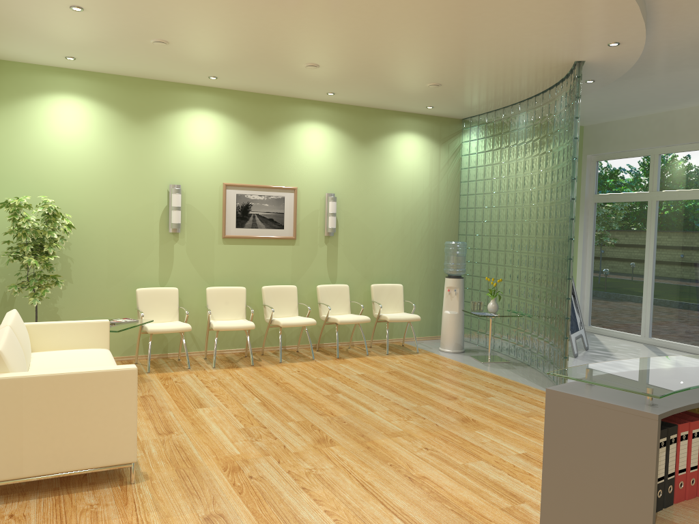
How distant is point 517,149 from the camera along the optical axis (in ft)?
26.0

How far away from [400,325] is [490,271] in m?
1.52

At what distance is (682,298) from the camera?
883 centimetres

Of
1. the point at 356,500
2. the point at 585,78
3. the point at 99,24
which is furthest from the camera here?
the point at 585,78

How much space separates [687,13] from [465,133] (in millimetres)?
4240

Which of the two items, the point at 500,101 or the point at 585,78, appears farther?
the point at 500,101

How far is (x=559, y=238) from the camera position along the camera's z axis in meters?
6.61

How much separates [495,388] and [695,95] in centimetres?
480

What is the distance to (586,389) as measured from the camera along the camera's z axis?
87.1 inches

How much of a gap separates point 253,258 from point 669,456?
6289 millimetres

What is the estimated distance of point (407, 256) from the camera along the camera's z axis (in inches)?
350

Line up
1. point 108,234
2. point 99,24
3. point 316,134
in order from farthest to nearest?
point 316,134, point 108,234, point 99,24

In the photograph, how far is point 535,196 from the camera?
744 centimetres

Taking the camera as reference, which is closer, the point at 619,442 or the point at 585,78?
the point at 619,442

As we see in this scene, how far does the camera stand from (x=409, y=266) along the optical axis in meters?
8.92

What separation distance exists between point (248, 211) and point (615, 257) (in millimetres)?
6044

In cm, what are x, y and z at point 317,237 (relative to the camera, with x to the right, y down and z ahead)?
(-43, -34, 825)

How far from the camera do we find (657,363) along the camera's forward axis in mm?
2414

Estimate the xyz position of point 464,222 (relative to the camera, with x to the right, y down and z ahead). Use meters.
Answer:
(1.73, -0.60, 9.12)

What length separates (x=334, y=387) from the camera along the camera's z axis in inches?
247

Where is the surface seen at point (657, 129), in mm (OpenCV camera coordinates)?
(4602, -1977, 9060)

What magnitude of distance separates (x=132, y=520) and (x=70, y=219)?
4.49 meters

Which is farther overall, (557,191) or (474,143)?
(474,143)
